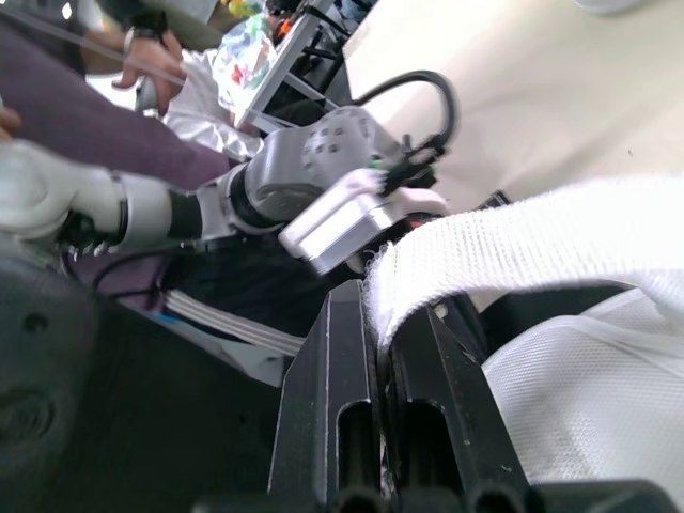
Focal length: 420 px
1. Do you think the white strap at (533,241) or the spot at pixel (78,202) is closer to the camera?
the white strap at (533,241)
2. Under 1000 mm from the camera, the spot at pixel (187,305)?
yes
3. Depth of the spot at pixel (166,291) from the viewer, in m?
0.705 m
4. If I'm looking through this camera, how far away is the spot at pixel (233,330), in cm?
74.0 cm
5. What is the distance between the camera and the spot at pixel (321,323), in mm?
73 mm
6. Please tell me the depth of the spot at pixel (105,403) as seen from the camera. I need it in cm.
22.5 cm
